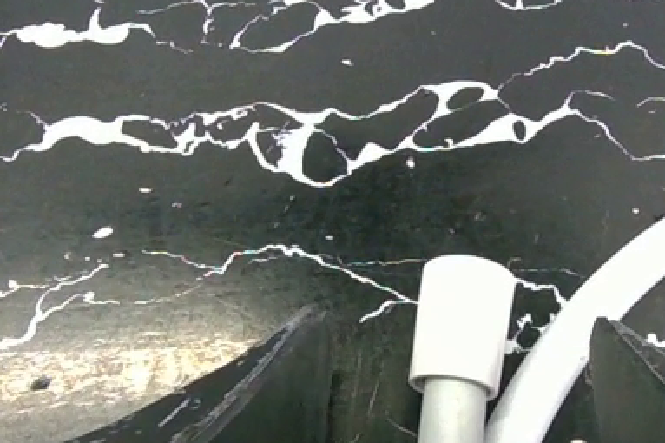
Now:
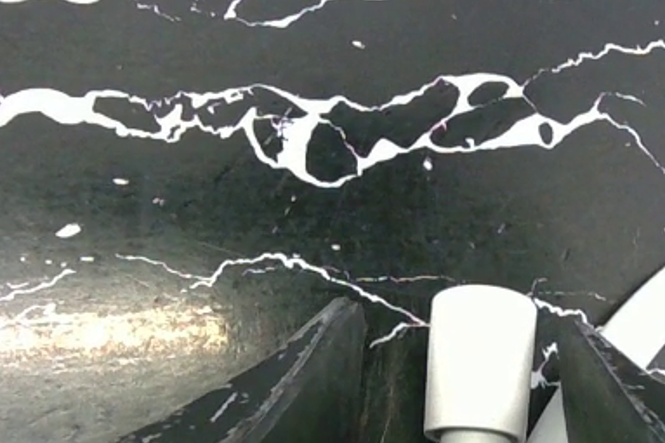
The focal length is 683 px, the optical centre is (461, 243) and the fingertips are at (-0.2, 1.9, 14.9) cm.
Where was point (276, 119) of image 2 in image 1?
[276, 130]
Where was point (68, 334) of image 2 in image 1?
[104, 316]
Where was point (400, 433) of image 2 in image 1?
[387, 395]
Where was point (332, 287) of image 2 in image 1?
[326, 271]
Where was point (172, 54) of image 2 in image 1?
[186, 81]
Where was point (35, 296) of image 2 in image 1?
[77, 286]
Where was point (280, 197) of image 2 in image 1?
[280, 196]
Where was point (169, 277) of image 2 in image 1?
[186, 267]
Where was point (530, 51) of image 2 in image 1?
[504, 58]
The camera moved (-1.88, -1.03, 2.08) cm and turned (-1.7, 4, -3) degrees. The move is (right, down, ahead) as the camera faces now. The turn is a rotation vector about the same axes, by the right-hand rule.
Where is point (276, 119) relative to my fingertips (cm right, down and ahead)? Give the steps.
Match in image 1: (276, 130)
Lens distortion: small
Without the rotation = (276, 130) rotated by (1.7, -4, 3) degrees = (229, 95)
Disparity in x = 229 − 276 = -47 px
Pixels from centre = 229 − 461 = -232 px
Depth = (focal length × move right − pixels from centre × move ahead) / disparity = (683 × (-1.88) − (-232) × 2.08) / (-47) = (-1284.04 − (-482.56)) / (-47) = -801.48 / (-47) = 17.1 cm
Right of the camera = (x − centre x) × depth / focal length = (276 − 461) × 17.1 / 683 = -4.6 cm
Down from the camera = (y − centre y) × depth / focal length = (119 − 243) × 17.1 / 683 = -3.1 cm
Offset = (right, down, depth) − fingertips = (-4.6, -3.1, 17.1) − (-0.2, 1.9, 14.9) = (-4.4, -5.0, 2.2) cm
Would closing now pinch that exact spot? no
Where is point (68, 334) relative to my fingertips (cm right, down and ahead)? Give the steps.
Match in image 1: (104, 316)
Lens distortion: small
Without the rotation = (104, 316) rotated by (1.7, -4, 3) degrees = (39, 277)
Disparity in y = 277 − 334 = -57 px
Pixels from centre = 277 − 243 = 34 px
Depth = (focal length × move down − pixels from centre × move ahead) / disparity = (683 × (-1.03) − 34 × 2.08) / (-57) = (-703.49 − 70.72) / (-57) = -774.21 / (-57) = 13.6 cm
Right of the camera = (x − centre x) × depth / focal length = (68 − 461) × 13.6 / 683 = -7.8 cm
Down from the camera = (y − centre y) × depth / focal length = (334 − 243) × 13.6 / 683 = 1.8 cm
Offset = (right, down, depth) − fingertips = (-7.8, 1.8, 13.6) − (-0.2, 1.9, 14.9) = (-7.6, -0.1, -1.3) cm
Would closing now pinch that exact spot? no
